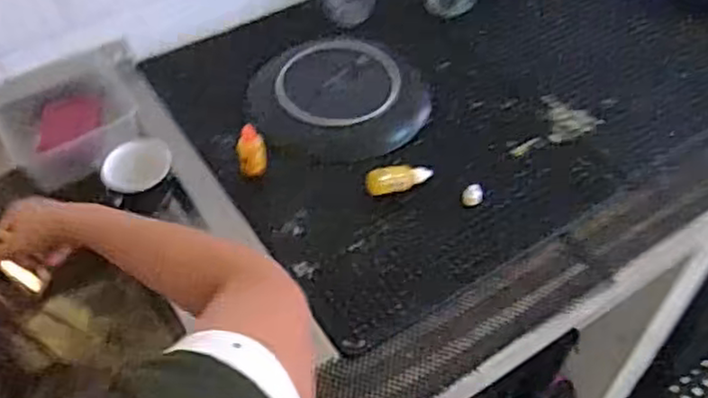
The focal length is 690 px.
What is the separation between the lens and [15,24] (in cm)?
91.0

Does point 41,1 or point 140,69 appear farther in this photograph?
point 140,69

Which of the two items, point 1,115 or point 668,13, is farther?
point 668,13

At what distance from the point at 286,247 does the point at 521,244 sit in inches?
11.05

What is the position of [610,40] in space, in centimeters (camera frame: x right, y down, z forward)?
(39.5, -24.5, 106.3)

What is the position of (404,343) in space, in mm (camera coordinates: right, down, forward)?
(55, 157, 750)

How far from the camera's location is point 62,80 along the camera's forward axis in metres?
0.975

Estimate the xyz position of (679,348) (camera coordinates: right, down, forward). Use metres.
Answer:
(0.717, 0.328, 1.519)

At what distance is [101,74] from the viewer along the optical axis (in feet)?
3.295

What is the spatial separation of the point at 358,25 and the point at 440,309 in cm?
54.1

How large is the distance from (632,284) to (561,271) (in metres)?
0.104

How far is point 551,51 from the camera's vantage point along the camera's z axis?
1060mm

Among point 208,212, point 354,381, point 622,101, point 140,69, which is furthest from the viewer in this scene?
point 140,69

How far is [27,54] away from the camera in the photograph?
929mm

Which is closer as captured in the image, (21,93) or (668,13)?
(21,93)

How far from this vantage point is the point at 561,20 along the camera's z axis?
1.116 meters

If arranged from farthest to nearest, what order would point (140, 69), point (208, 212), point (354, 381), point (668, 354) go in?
1. point (668, 354)
2. point (140, 69)
3. point (208, 212)
4. point (354, 381)

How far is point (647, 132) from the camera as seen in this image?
93.4 centimetres

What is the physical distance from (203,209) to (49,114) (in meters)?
0.300

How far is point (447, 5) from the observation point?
3.697ft

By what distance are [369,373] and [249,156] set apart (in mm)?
318

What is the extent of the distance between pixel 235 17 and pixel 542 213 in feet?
1.869

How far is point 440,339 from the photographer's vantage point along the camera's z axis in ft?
2.468
